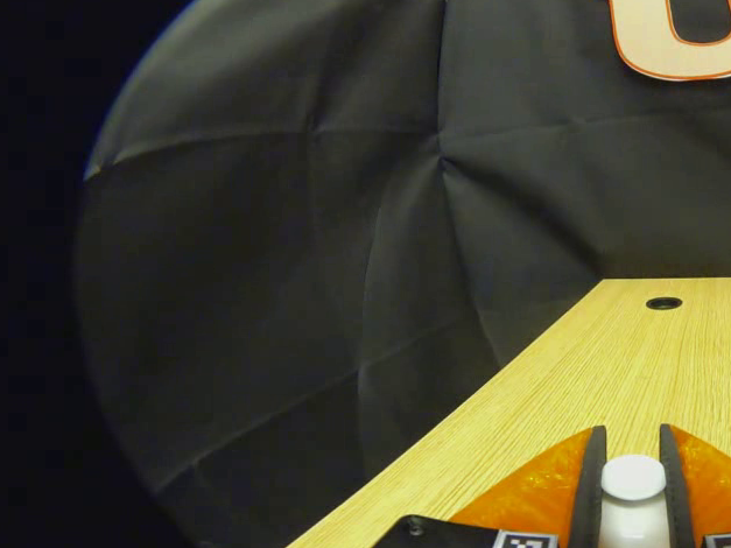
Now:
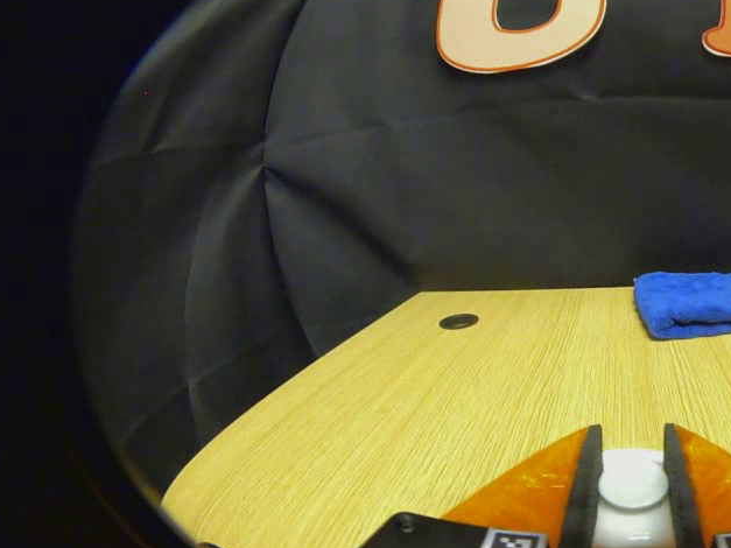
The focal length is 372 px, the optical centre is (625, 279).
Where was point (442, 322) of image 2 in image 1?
[647, 304]
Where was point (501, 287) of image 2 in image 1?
[684, 275]
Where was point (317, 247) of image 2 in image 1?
[500, 236]
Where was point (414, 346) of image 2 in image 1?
[635, 325]
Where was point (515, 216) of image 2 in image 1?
[709, 211]
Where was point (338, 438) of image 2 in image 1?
[606, 406]
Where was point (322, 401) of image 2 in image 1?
[563, 375]
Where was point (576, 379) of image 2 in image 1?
out of view
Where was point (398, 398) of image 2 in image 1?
[649, 368]
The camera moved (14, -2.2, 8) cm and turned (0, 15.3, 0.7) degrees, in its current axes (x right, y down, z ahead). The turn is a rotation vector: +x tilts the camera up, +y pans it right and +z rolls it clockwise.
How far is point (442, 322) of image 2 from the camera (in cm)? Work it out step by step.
In image 1: (647, 304)
Lens distortion: too large to triangulate
Depth by eye ≈ 47.1 cm
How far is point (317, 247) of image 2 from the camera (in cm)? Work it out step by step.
In image 1: (500, 236)
Lens distortion: too large to triangulate
Depth by eye ≈ 47.1 cm
